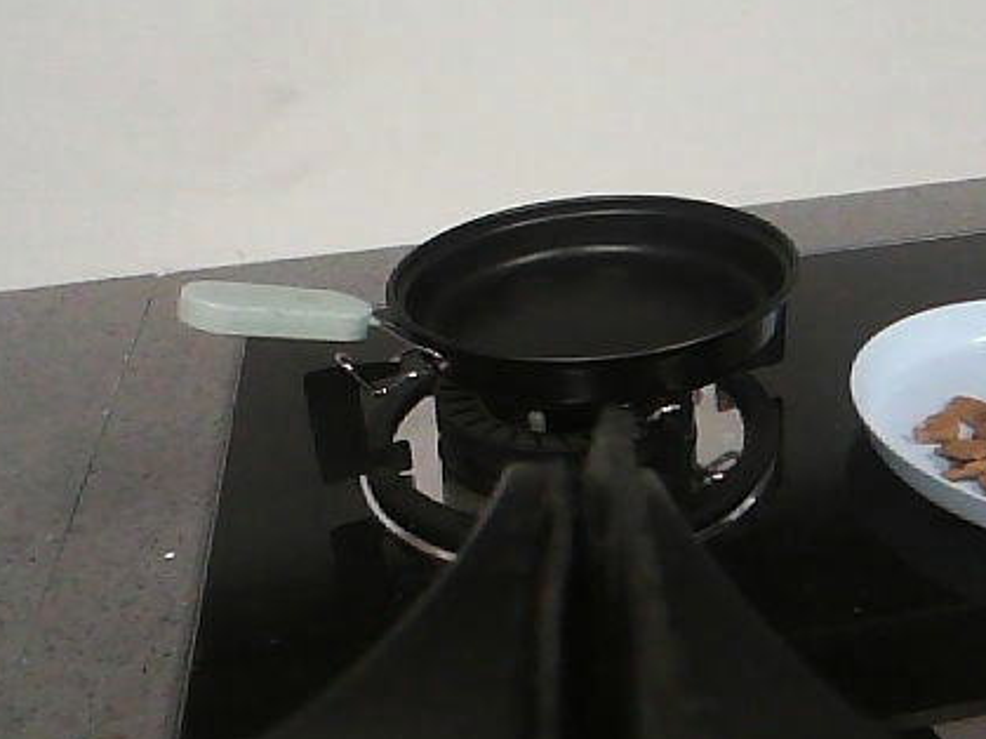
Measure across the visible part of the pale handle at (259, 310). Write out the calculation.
Actual span ~ 6.5 cm
Endpoints: (177, 305), (374, 319)
Span in pixels = sqrt((374 - 177)**2 + (319 - 305)**2) = 197 px
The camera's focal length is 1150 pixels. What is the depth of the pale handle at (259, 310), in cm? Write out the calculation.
Distance = focal length * actual span / span in pixels = 1150 * 6.5 / 197 = 37.9 cm
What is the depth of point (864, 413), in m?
0.47
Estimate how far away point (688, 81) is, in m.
0.73
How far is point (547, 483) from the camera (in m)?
0.11
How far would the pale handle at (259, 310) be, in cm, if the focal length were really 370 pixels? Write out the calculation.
Distance = focal length * actual span / span in pixels = 370 * 6.5 / 197 = 12.2 cm
